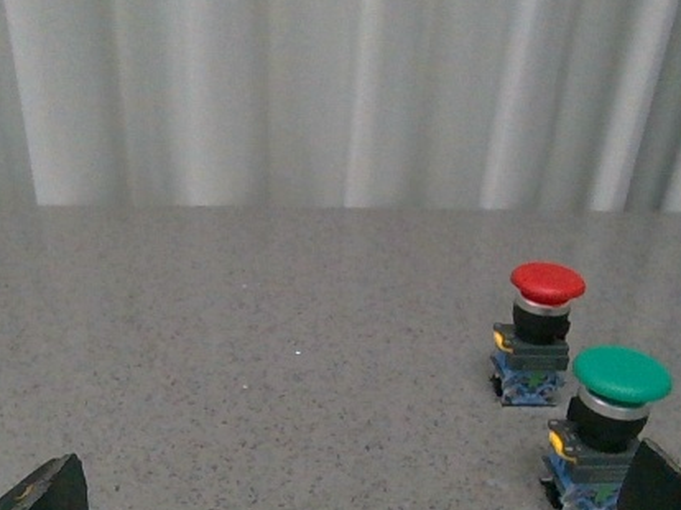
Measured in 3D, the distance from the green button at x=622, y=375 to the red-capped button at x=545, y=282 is 8.8 cm.
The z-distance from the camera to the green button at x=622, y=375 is 26.8 cm.
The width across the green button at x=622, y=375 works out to 3.7 cm.
